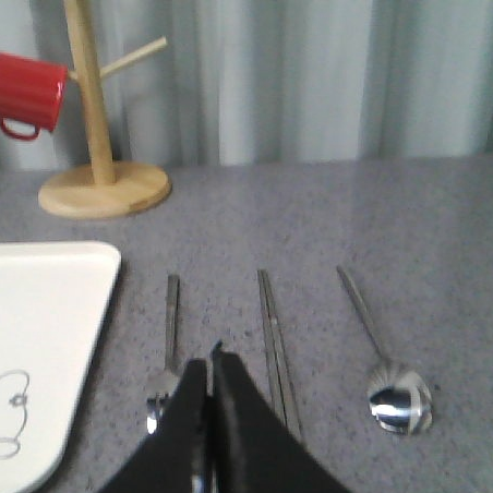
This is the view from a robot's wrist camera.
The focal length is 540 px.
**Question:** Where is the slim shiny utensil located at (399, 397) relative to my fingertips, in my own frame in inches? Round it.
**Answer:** 4 in right, 5 in down and 7 in forward, relative to the hand.

